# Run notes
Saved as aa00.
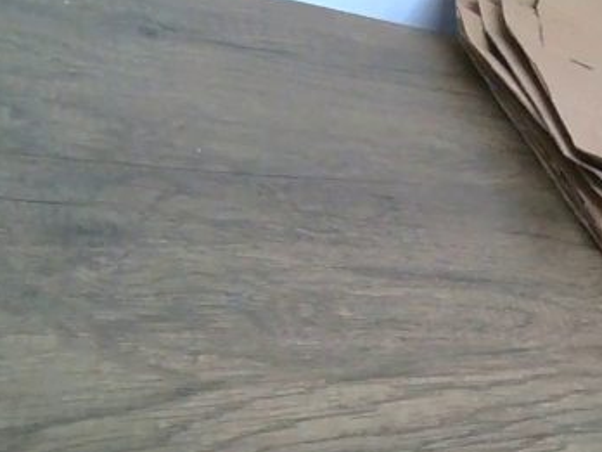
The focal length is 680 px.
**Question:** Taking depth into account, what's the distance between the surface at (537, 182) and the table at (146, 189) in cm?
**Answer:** roughly 27.8 cm

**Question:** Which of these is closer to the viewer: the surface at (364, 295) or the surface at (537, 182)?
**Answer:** the surface at (364, 295)

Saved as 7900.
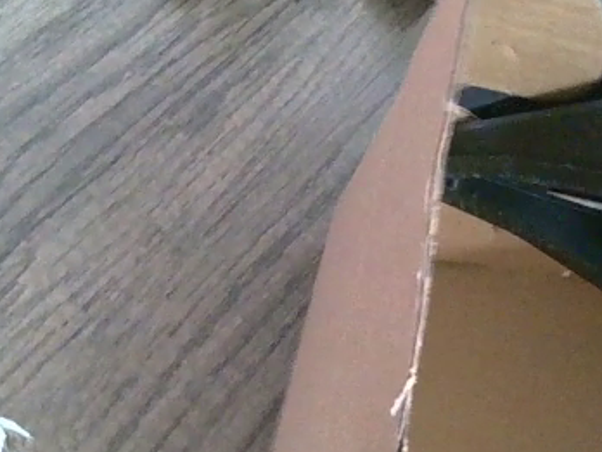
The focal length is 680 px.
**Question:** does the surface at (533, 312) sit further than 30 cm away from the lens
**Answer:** nope

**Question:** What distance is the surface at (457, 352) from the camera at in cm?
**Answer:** roughly 22.5 cm

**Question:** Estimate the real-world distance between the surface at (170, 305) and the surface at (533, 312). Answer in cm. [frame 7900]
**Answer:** roughly 12.6 cm

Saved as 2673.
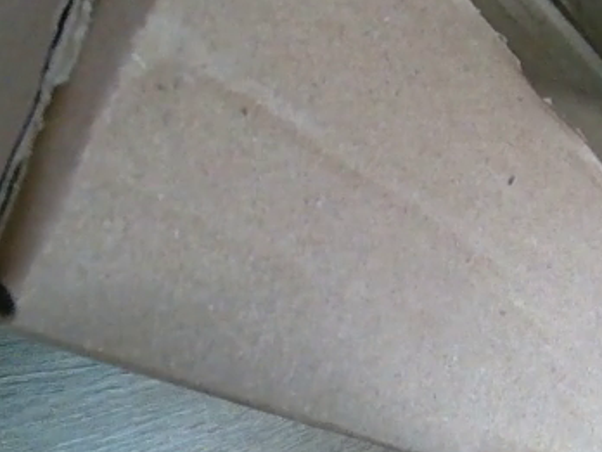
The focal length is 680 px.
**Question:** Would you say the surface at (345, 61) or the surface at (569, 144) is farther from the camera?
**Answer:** the surface at (569, 144)

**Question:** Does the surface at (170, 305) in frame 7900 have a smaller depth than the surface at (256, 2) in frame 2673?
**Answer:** nope

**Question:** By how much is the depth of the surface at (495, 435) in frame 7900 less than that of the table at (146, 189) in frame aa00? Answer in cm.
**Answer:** 13.3 cm

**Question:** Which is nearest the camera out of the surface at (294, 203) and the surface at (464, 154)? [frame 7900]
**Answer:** the surface at (464, 154)

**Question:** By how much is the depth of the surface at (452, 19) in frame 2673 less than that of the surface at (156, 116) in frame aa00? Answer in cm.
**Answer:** 31.8 cm

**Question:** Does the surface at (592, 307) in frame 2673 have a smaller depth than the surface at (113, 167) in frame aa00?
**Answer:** yep

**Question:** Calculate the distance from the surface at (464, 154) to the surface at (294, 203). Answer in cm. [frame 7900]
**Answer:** roughly 11.7 cm

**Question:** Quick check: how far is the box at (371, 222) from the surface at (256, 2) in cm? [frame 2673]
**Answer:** roughly 2.4 cm

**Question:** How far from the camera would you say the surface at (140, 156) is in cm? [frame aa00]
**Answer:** roughly 36.4 cm

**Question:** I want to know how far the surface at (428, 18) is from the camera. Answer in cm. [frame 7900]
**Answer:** roughly 29.3 cm

